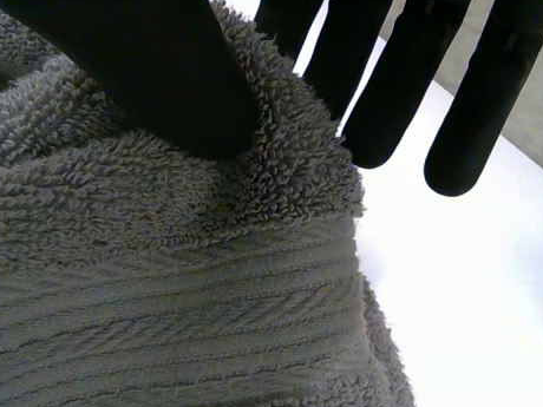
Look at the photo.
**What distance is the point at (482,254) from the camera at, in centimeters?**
33.5 centimeters.

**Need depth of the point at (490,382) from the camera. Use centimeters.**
24.0 centimeters.

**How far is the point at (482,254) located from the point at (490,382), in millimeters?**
118 millimeters.

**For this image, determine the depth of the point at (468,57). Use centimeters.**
60.3 centimeters.

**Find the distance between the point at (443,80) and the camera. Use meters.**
0.630 meters.

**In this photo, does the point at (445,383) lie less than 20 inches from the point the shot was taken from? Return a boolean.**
True

